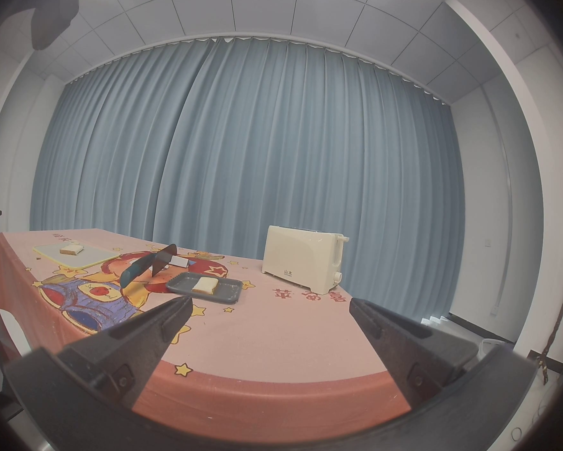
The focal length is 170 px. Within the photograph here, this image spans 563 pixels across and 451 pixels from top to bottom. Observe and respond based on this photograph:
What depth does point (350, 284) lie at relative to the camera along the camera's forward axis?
126.9 centimetres

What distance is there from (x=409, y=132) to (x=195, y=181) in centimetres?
206.3

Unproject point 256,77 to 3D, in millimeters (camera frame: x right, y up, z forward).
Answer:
(-204, 1313, 1151)

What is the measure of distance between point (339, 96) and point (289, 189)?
101.6 cm

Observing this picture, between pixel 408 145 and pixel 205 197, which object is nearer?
pixel 205 197

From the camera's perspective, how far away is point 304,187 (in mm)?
1221

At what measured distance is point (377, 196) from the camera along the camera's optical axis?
1274 mm

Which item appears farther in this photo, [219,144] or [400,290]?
[400,290]

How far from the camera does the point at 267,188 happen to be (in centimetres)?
117.3

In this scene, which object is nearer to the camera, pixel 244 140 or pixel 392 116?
pixel 244 140

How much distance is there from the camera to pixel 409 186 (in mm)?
1299

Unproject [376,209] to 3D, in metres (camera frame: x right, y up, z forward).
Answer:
(0.790, 0.124, 1.276)

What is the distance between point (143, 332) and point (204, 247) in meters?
1.226

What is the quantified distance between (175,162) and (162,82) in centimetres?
100.1

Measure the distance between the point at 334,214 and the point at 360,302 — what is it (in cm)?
120.8

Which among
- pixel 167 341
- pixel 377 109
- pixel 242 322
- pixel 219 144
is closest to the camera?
pixel 167 341

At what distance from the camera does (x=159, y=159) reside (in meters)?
1.060

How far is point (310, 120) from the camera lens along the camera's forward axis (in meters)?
1.196

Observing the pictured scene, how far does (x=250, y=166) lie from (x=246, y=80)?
0.856 m

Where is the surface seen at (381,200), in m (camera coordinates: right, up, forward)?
(0.843, 0.206, 1.278)

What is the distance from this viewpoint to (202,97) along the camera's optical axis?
1.115 meters

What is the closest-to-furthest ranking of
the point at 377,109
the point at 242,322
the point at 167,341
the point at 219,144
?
the point at 167,341
the point at 242,322
the point at 219,144
the point at 377,109

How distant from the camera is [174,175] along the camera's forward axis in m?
1.106
